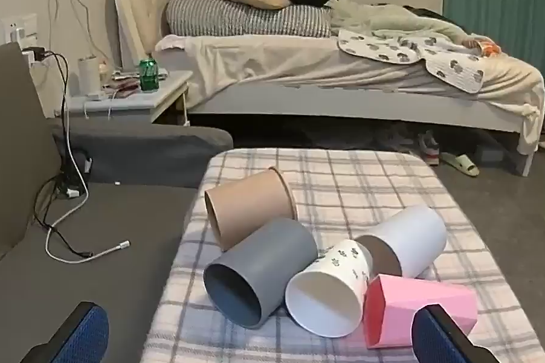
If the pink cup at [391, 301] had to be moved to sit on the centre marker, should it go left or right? Left
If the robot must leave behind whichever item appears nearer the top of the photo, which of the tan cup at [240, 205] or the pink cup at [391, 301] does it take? The pink cup
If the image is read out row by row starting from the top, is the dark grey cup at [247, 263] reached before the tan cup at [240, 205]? No
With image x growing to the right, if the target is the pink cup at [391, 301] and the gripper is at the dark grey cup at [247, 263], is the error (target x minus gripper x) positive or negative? Positive
